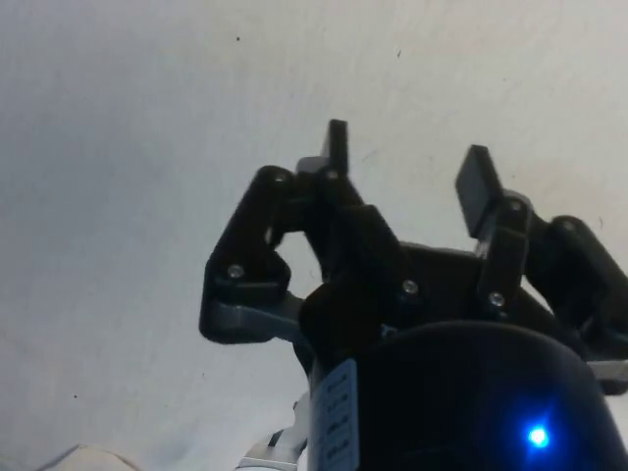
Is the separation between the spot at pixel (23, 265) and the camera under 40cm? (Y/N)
N
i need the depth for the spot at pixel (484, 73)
45.7cm
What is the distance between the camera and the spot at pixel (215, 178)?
48.9cm
